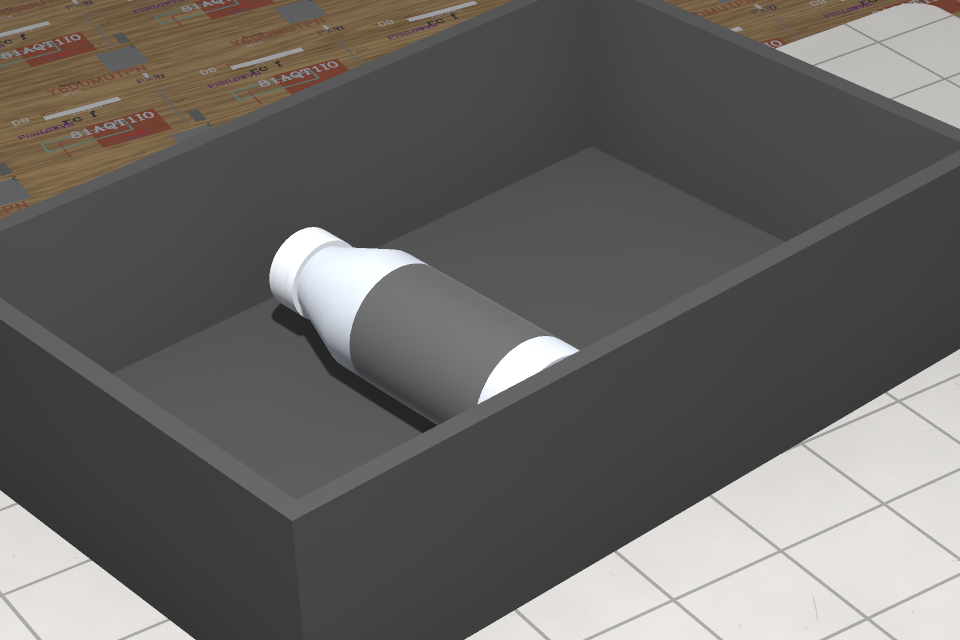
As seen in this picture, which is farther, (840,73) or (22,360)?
(840,73)

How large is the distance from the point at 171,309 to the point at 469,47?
0.150 m

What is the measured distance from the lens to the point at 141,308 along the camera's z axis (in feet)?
3.154

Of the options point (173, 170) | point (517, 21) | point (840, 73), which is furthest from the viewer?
point (840, 73)

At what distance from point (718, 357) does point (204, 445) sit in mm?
171

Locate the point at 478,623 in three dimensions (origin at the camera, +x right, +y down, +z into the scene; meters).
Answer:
(0.000, 0.092, 0.839)

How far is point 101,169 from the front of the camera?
8.490ft

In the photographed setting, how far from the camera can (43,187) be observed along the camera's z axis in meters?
2.563

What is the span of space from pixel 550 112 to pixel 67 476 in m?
0.282

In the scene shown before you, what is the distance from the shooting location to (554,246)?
102.4 centimetres

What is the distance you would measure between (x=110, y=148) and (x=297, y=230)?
5.426 feet

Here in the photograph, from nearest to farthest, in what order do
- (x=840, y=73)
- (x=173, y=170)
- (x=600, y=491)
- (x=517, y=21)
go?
(x=600, y=491) < (x=173, y=170) < (x=517, y=21) < (x=840, y=73)

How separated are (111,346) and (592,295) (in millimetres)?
172

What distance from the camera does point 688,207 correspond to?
3.425 feet

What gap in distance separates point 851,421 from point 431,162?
0.199 meters

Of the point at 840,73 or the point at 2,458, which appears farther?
the point at 840,73

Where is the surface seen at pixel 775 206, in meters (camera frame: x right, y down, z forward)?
(0.108, -0.042, 1.016)

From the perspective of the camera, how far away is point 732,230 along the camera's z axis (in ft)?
3.374

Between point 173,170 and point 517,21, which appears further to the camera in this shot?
point 517,21

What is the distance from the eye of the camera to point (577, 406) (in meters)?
0.830

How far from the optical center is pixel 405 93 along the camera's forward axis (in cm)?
100.7

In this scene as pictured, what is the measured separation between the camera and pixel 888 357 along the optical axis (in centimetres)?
93.2

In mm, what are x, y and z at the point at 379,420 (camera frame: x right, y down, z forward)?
(-34, 34, 933)
